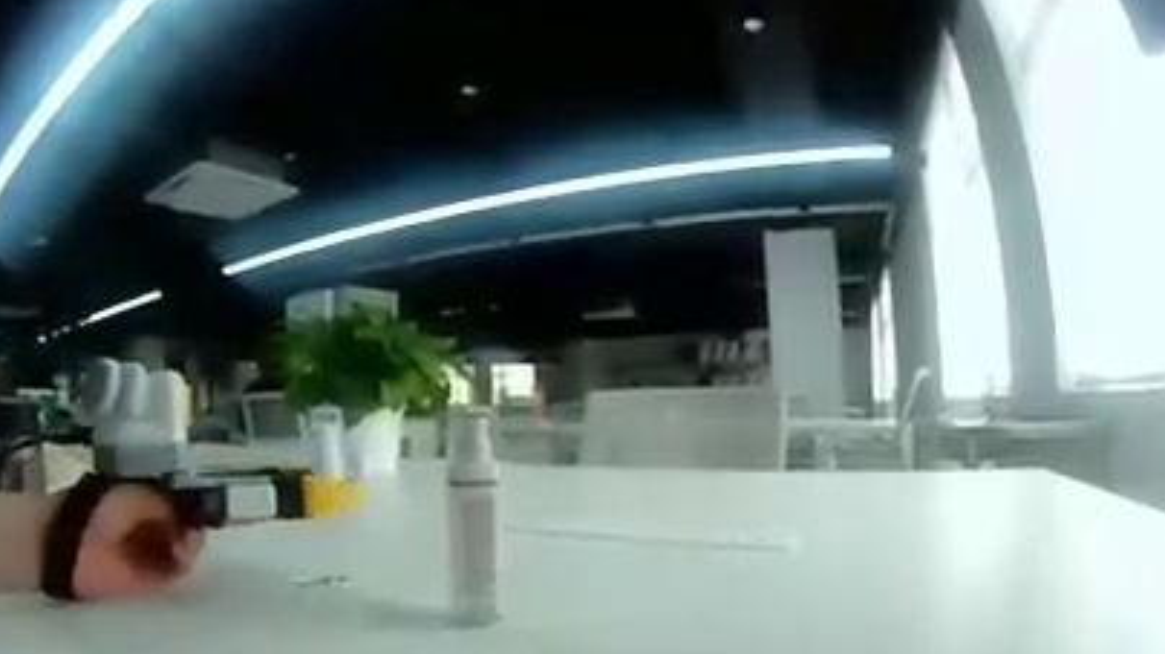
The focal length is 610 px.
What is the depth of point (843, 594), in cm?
34.6
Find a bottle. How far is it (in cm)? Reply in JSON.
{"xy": [468, 445], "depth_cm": 33.6}
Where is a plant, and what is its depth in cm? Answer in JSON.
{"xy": [364, 364], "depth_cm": 102.5}
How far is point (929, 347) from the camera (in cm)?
360.6
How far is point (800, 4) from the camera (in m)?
2.312
